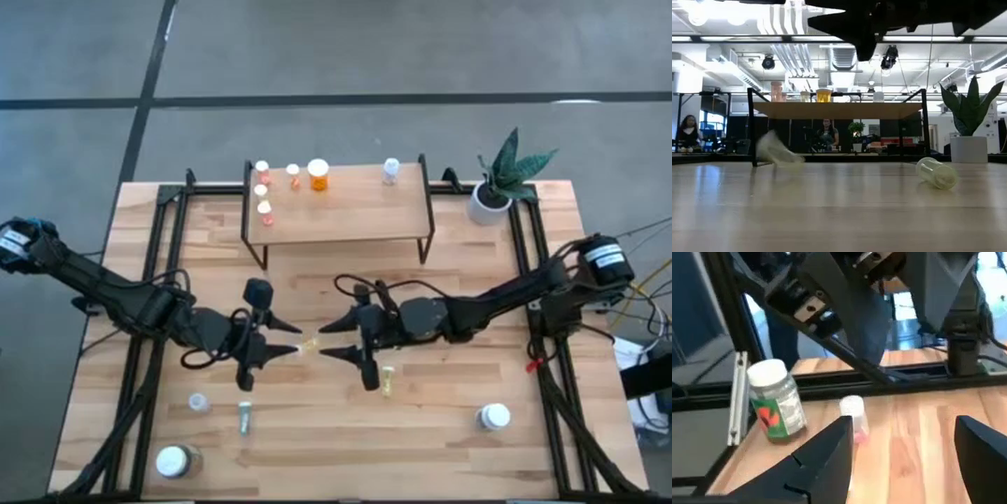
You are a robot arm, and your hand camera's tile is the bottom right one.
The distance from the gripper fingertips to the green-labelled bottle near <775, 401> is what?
Roughly 0.339 metres
